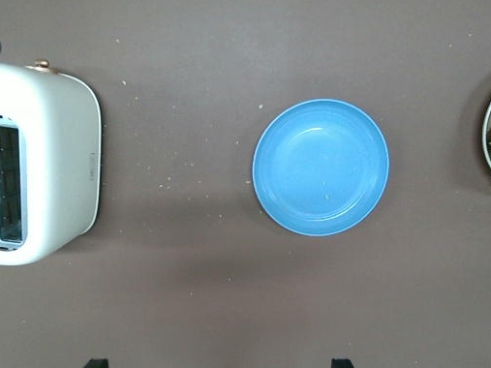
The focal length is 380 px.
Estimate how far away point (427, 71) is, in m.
0.530
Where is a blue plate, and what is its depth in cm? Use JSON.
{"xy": [321, 162], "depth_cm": 55.8}
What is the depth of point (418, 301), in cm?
62.7
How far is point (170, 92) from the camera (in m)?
0.533
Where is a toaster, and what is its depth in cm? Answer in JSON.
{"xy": [16, 136], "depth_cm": 42.6}
